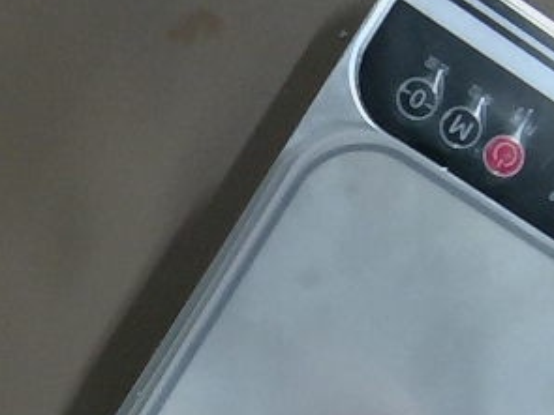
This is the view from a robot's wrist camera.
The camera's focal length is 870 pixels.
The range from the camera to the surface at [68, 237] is 9.8 in.
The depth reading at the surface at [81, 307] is 9.9 in.
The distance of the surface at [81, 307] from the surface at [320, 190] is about 3.2 in.
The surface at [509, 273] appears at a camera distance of 9.0 in.
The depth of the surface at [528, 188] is 9.6 in.
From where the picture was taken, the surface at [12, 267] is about 9.8 in away.
